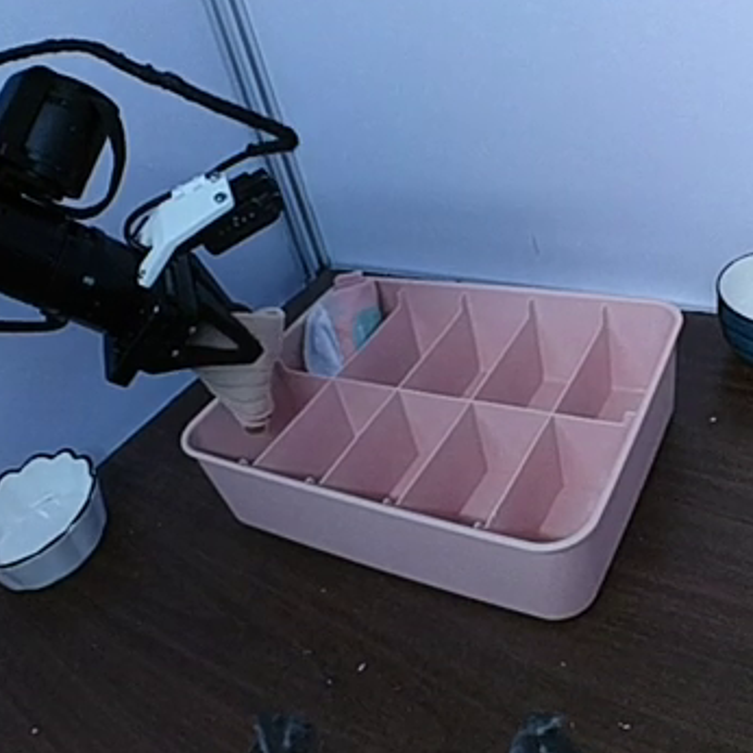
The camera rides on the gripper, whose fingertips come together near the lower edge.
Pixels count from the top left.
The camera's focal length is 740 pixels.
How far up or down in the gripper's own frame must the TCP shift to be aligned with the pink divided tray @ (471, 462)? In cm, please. down: 18.4
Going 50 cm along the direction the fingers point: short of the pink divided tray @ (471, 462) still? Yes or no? No.
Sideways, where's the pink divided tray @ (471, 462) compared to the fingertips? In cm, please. right: 4.7
